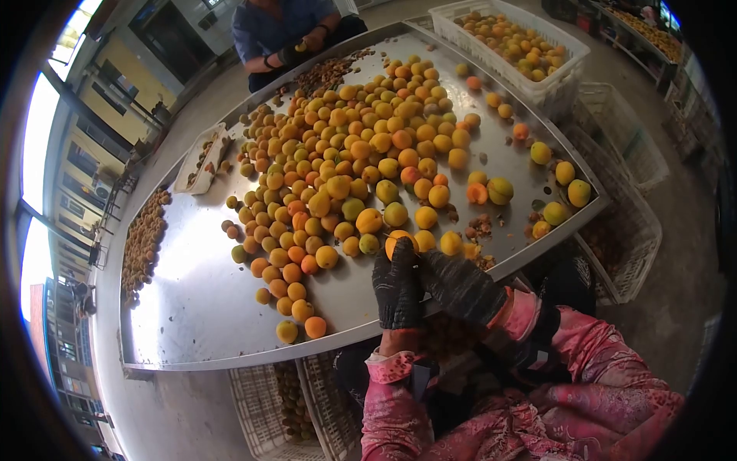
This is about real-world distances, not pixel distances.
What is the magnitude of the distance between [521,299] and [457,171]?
0.33 meters

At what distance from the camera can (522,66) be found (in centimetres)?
41.2

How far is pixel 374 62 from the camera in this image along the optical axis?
0.70 m

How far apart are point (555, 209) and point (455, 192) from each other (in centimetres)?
22.8

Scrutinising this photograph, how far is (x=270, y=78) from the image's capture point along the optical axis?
0.79 metres

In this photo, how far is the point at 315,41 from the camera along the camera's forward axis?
66.2cm

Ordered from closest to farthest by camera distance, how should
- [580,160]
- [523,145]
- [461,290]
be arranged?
[461,290]
[580,160]
[523,145]

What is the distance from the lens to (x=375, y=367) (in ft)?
0.93

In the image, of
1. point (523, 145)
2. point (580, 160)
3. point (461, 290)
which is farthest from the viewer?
point (523, 145)

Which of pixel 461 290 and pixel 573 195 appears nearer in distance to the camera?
pixel 461 290

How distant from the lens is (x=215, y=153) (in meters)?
0.74

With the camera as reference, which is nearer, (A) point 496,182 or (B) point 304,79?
(A) point 496,182

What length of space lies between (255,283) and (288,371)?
49.1cm

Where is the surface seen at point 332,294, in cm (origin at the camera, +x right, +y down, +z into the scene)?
(-7.6, 13.4, 48.1)

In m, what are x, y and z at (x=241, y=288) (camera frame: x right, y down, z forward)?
(-0.333, 0.154, 0.547)

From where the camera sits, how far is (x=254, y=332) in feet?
1.60

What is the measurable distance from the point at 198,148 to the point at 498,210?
1159mm

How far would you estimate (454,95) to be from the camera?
537 mm

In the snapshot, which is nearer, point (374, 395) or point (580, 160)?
point (374, 395)

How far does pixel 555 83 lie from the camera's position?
1.187 ft

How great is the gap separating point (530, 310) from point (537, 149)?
13.56 inches

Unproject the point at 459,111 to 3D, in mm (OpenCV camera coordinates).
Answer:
(232, -301, 515)

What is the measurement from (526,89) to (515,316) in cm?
51.0
